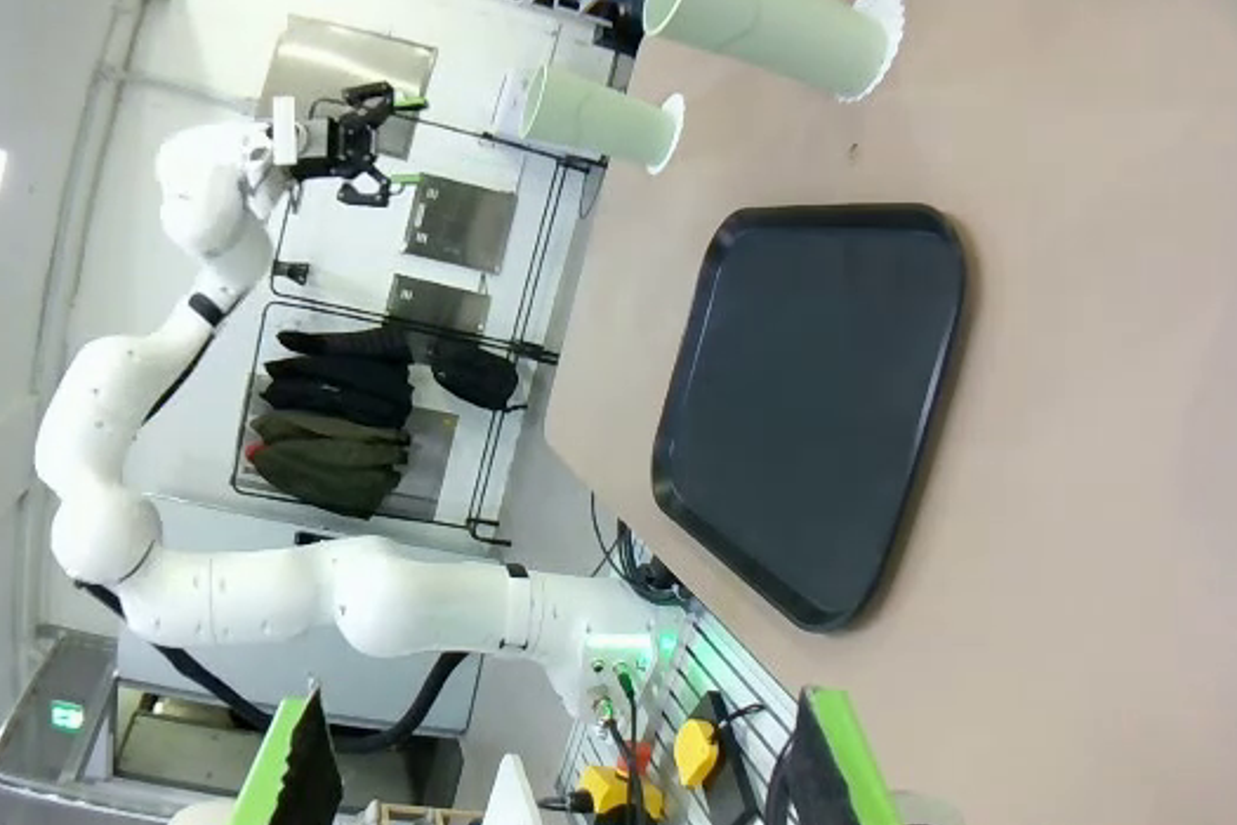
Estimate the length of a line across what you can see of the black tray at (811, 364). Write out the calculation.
Real span ≈ 26.5 cm
Edges: (752, 584), (855, 207)
Span in pixels = √((855 − 752)² + (584 − 207)²) = 391 px
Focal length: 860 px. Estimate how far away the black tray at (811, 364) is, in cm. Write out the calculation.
Distance from the camera = focal length × real span / span in pixels = 860 × 26.5 / 391 = 58.3 cm
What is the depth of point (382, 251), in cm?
423.4
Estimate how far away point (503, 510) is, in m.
4.623
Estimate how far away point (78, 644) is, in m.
4.487
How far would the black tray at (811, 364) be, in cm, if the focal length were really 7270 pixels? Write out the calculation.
Distance from the camera = focal length × real span / span in pixels = 7270 × 26.5 / 391 = 492.7 cm
